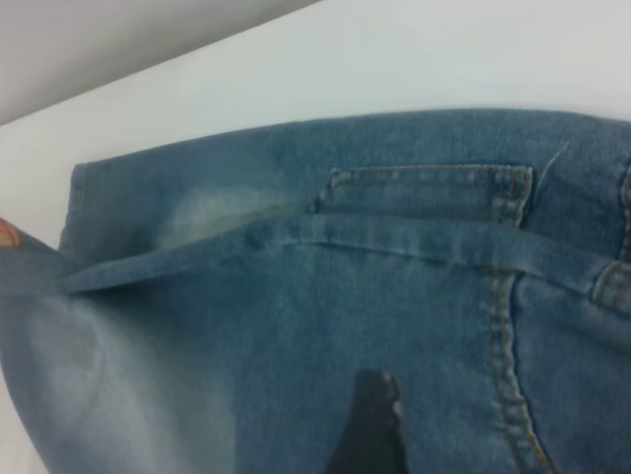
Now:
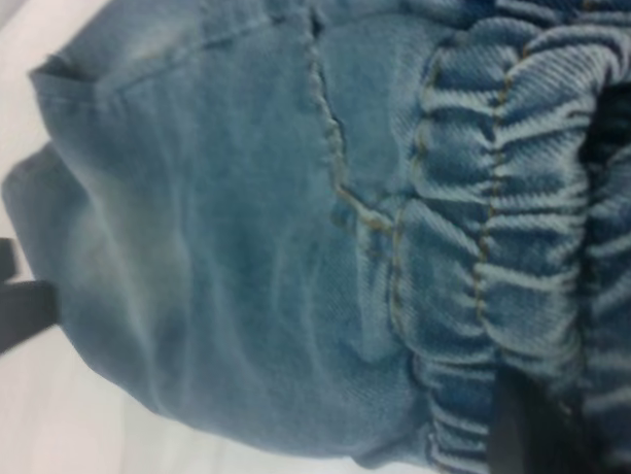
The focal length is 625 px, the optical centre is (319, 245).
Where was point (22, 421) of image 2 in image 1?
out of view
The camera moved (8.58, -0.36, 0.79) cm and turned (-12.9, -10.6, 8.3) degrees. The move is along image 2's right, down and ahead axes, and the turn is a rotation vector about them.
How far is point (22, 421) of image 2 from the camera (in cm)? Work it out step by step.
In image 1: out of view, so can't triangulate
Estimated depth ≈ 63.6 cm
